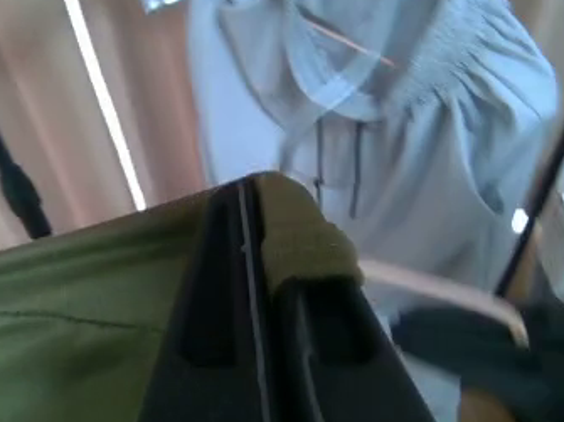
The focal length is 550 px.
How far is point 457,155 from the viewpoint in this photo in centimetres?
50.2

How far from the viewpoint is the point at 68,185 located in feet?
2.907

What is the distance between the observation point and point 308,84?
540mm

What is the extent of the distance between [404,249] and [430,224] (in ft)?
0.172

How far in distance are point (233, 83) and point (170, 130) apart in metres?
0.214

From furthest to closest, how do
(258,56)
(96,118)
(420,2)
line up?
(96,118), (258,56), (420,2)

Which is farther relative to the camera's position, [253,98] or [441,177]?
[253,98]

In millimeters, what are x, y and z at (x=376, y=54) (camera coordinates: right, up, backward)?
(86, 146, -529)

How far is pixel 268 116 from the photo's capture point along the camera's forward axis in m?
0.706

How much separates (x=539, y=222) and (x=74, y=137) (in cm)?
81.7

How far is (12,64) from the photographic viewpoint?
2.293 ft

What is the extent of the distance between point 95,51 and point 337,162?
0.376 meters

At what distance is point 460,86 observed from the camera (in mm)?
502

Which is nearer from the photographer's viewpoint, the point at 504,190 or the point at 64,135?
the point at 504,190

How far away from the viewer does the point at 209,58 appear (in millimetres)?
713

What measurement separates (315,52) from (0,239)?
676 mm

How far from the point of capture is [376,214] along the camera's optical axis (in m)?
0.594

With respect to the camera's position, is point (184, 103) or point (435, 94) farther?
point (184, 103)

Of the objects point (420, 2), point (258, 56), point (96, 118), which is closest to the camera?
point (420, 2)

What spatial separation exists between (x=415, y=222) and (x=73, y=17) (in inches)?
19.56

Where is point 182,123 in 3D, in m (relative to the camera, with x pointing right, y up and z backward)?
(-0.164, 0.143, -0.887)

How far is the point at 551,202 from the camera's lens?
1004mm

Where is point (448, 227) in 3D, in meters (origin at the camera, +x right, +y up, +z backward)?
(0.160, -0.017, -0.557)
